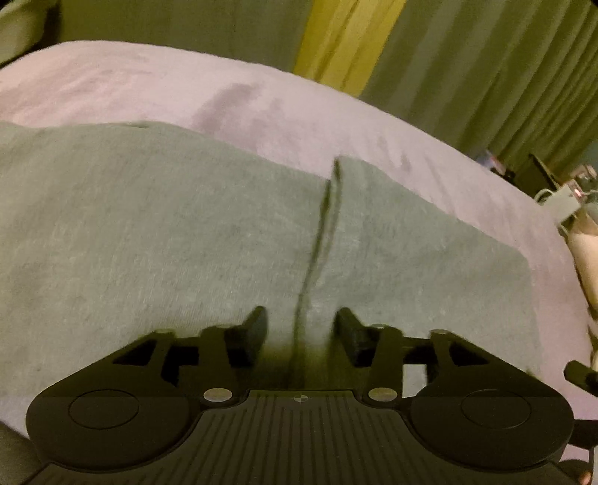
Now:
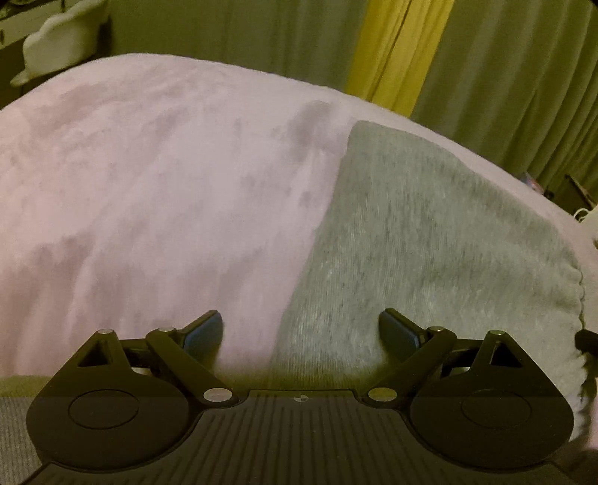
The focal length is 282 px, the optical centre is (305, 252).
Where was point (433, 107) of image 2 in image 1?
[389, 78]
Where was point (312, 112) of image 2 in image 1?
[230, 85]
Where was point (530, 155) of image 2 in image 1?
[493, 130]
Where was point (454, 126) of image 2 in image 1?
[411, 98]
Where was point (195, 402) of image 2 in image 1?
on the gripper
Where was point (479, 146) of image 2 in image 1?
[438, 119]
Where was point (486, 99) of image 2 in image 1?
[447, 72]
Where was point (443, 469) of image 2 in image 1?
on the gripper
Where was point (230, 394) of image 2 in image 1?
on the gripper
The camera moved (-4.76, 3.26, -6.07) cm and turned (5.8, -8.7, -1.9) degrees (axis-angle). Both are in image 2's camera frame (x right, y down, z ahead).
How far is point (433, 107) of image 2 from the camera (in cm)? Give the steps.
Match in image 1: (389, 78)
Lens distortion: too large to triangulate
Depth ~ 108.2 cm
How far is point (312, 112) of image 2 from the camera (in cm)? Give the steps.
Match in image 1: (230, 85)
Lens distortion: too large to triangulate
Depth ~ 37.4 cm
